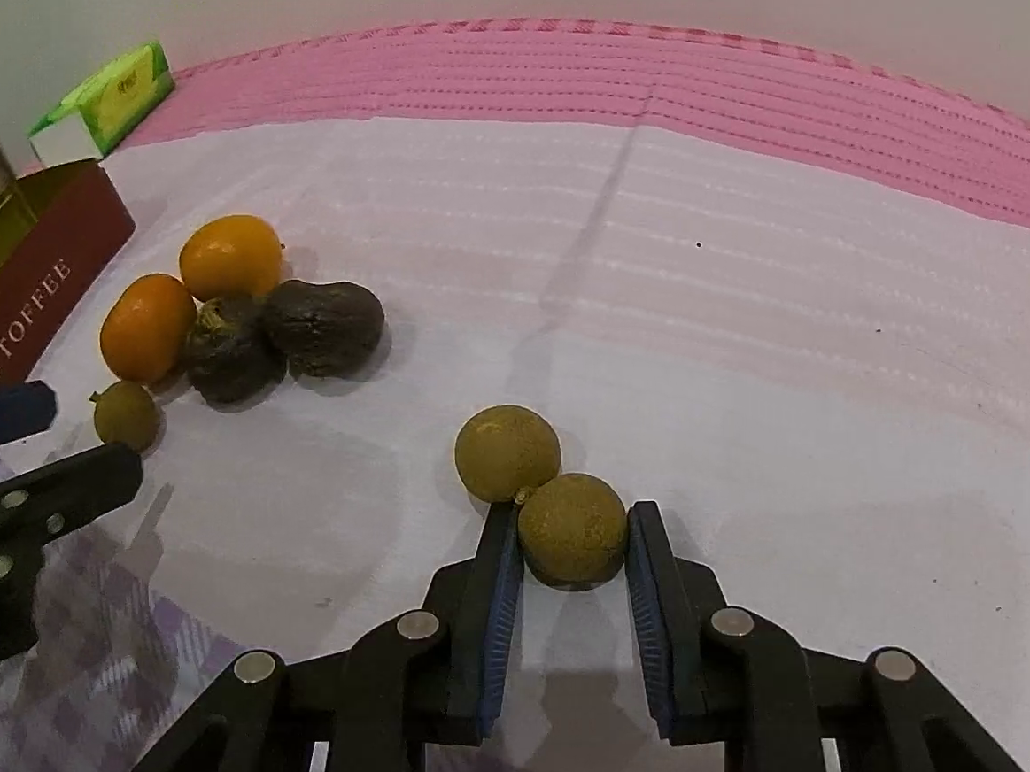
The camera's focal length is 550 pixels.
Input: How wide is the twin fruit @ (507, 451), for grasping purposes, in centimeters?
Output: 2.5 cm.
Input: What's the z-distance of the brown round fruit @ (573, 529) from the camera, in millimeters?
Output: 110 mm.
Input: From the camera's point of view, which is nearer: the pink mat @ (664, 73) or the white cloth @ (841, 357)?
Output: The white cloth.
